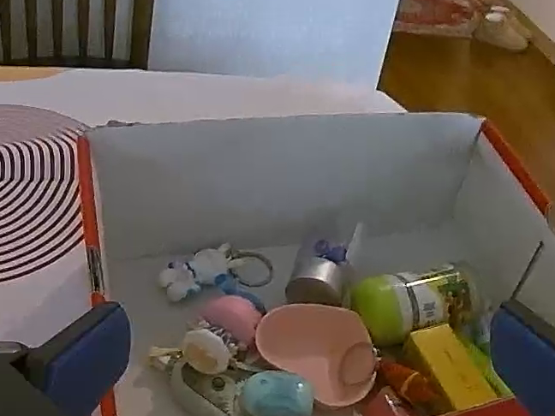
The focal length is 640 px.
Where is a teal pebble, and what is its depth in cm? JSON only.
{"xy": [276, 398], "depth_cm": 32.4}
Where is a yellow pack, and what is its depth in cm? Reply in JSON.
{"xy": [451, 366], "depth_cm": 36.6}
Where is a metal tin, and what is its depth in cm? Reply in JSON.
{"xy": [319, 276], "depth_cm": 39.9}
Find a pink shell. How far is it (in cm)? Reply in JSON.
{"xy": [314, 353], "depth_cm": 37.9}
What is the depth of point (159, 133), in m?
0.379
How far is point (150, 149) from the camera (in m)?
0.384
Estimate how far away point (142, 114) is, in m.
0.568
